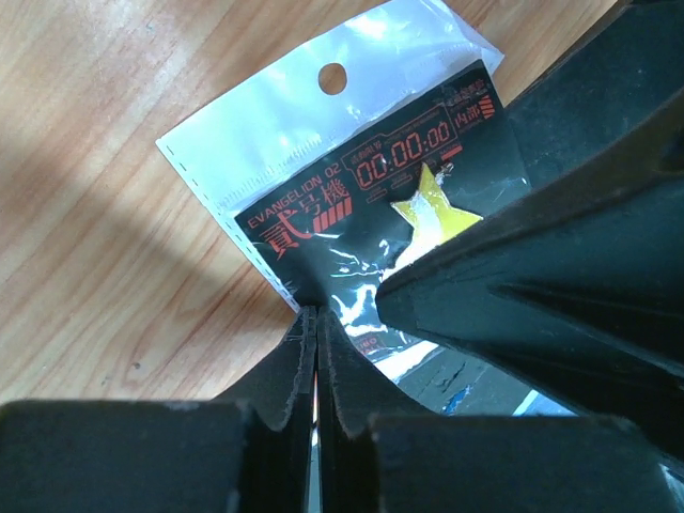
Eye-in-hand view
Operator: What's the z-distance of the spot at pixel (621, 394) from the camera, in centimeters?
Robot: About 9.6 centimeters.
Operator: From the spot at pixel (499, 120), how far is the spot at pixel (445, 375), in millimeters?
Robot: About 112 millimeters.
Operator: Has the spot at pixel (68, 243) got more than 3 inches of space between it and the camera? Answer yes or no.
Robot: Yes.
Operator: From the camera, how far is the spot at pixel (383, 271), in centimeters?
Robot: About 15.0 centimeters.
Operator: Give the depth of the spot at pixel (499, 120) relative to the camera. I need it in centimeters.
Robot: About 14.4 centimeters.
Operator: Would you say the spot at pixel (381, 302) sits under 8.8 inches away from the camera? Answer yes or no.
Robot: Yes.
